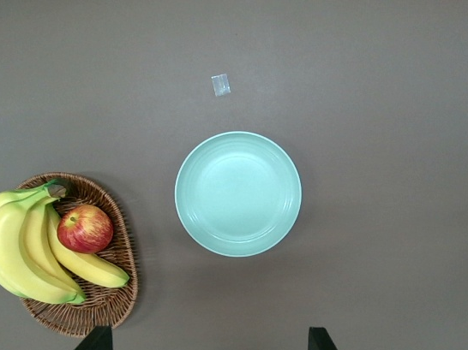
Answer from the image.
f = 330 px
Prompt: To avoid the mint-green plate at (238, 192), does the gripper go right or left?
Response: Left

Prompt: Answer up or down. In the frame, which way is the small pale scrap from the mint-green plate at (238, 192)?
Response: Up

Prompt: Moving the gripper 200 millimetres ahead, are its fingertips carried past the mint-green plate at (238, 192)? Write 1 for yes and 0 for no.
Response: 0

